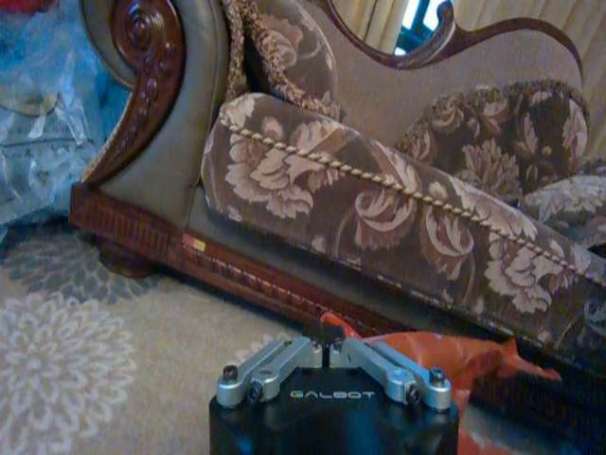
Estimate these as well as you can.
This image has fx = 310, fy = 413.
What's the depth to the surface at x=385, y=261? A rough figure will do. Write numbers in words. Sixty-nine centimetres
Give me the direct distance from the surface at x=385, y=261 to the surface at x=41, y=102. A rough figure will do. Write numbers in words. Eighty-five centimetres
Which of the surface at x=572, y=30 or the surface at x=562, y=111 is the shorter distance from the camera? The surface at x=562, y=111
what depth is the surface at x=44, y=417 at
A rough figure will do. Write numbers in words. Fifty-one centimetres
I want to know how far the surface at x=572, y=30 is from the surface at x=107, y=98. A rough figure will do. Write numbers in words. Two hundred sixty-eight centimetres
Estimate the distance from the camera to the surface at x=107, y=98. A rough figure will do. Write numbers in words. Eighty-six centimetres
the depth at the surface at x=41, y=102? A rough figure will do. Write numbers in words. Seventy-two centimetres
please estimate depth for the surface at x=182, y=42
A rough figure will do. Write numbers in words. Sixty-five centimetres
